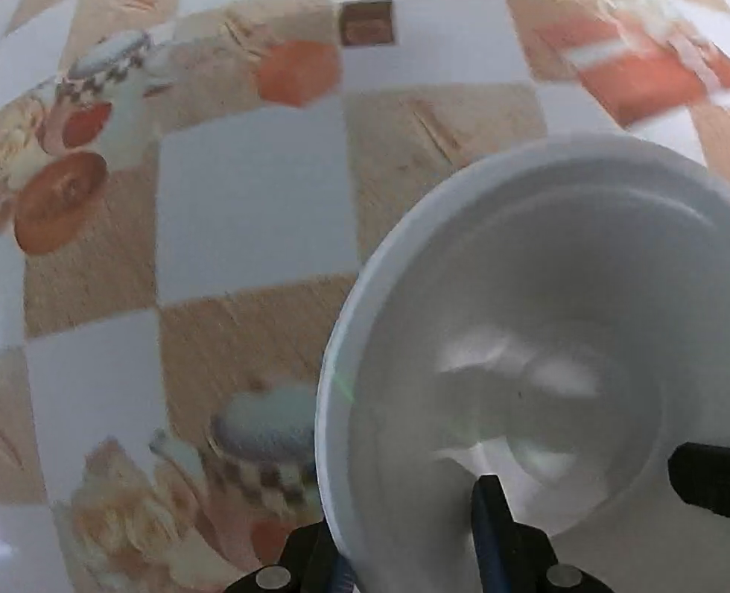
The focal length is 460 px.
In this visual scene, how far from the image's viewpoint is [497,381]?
0.356ft

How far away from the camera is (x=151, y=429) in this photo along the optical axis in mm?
110

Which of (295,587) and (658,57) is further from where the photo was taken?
(658,57)

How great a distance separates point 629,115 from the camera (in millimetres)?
117

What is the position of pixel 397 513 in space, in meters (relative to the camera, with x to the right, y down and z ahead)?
(0.007, 0.051, 0.099)

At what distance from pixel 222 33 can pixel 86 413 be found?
122 mm

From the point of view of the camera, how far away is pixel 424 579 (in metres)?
0.095

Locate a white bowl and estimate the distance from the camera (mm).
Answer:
[576, 345], 109 mm

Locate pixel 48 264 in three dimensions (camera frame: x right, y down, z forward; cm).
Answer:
(-10.0, -1.5, 12.0)

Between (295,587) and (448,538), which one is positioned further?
(448,538)

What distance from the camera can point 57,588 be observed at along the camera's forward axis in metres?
0.107

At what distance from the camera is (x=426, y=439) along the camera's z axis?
105 mm

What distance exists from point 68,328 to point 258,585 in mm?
93

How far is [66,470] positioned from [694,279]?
0.614 ft

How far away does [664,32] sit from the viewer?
12.1cm

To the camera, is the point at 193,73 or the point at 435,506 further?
the point at 193,73

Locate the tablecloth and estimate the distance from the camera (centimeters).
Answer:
(248, 181), 11.7 centimeters

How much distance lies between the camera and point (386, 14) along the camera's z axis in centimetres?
12.4

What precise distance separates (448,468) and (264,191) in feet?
0.278
